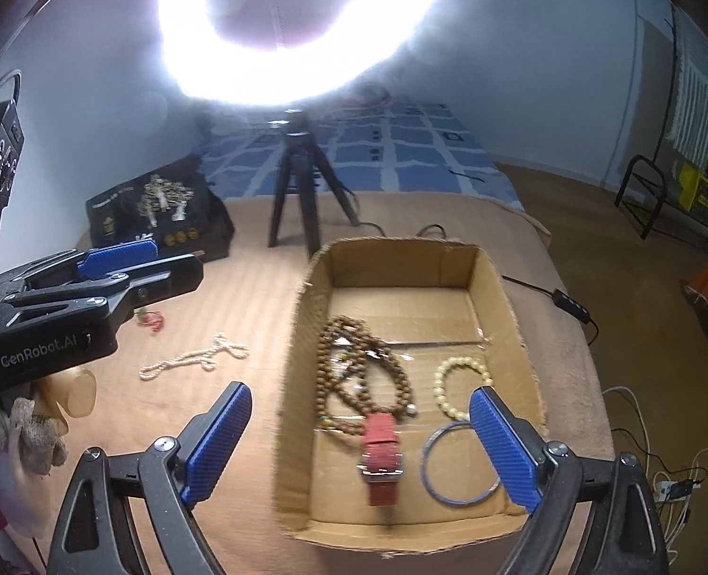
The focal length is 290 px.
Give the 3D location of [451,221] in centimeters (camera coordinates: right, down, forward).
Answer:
(14.7, -10.1, 41.7)

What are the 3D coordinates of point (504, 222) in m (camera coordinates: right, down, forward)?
(0.245, -0.109, 0.421)

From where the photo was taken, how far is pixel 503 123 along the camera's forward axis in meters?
1.238

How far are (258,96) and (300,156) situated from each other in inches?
3.13

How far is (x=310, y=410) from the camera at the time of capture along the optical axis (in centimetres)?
21.4

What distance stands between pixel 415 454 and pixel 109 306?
0.219 meters

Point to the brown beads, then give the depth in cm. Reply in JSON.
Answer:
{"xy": [361, 367], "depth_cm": 24.1}

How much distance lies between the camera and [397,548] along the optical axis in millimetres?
108

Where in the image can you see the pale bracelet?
[460,386]

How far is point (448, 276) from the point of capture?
30.8cm

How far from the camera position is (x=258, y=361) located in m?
0.272

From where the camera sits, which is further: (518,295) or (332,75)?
(518,295)

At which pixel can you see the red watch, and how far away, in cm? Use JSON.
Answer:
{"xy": [382, 457], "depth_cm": 14.8}

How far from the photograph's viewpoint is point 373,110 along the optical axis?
34.99 inches

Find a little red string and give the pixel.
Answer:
[152, 320]

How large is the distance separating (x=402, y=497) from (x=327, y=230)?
35.0 centimetres

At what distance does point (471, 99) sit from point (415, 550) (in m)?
1.652

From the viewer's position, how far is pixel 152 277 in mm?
107

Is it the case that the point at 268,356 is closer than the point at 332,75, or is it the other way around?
the point at 332,75

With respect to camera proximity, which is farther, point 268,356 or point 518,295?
point 518,295

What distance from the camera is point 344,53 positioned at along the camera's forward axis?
0.607 feet

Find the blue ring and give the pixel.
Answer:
(460, 467)
